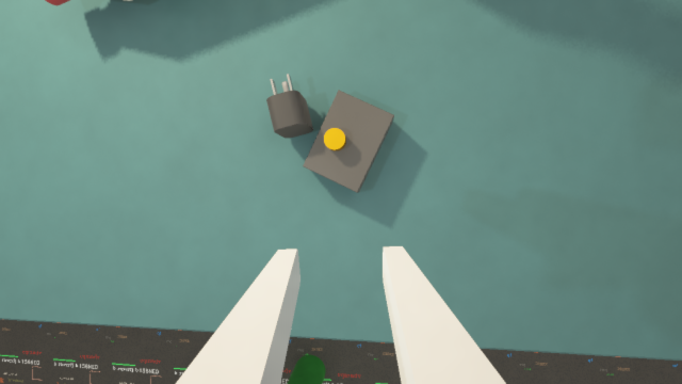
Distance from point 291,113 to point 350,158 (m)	0.052
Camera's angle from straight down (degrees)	6
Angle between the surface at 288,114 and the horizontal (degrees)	1
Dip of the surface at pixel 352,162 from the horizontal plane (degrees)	0
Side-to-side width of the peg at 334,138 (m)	0.015
